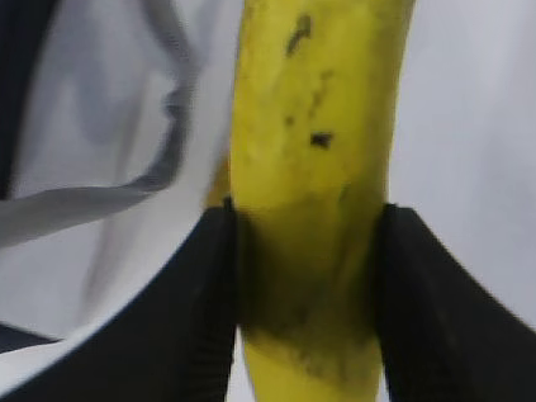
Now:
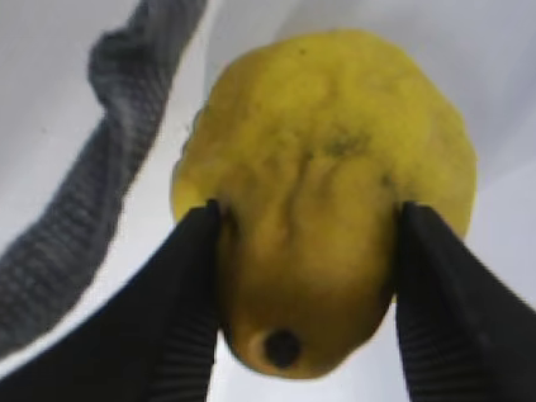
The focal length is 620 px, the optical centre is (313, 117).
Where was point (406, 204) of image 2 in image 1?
on the gripper
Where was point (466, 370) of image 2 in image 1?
on the gripper
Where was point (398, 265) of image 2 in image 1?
on the gripper
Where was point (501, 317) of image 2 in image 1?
on the gripper
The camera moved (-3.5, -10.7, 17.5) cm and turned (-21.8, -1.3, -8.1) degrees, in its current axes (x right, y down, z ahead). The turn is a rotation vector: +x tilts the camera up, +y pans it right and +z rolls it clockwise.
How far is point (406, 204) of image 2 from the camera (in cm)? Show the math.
Same point in image 1: it moves with the camera, so can't triangulate
Estimated depth ≈ 11.7 cm
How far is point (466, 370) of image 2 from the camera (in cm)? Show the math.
Same point in image 1: it moves with the camera, so can't triangulate
Estimated depth ≈ 7.5 cm
